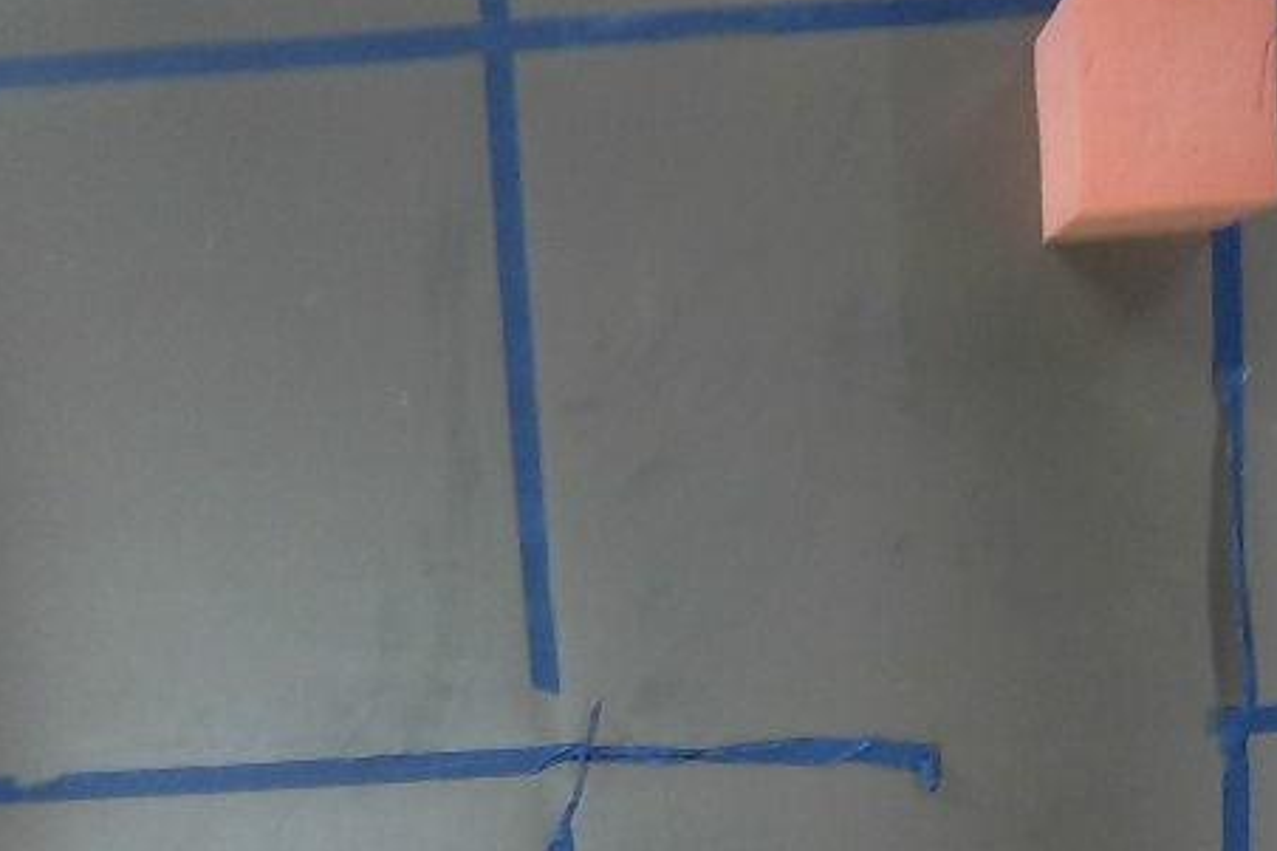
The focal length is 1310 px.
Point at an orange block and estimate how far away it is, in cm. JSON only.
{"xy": [1156, 77], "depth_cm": 37.0}
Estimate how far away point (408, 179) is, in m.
0.431
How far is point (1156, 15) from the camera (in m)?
0.368
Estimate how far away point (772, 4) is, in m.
0.423
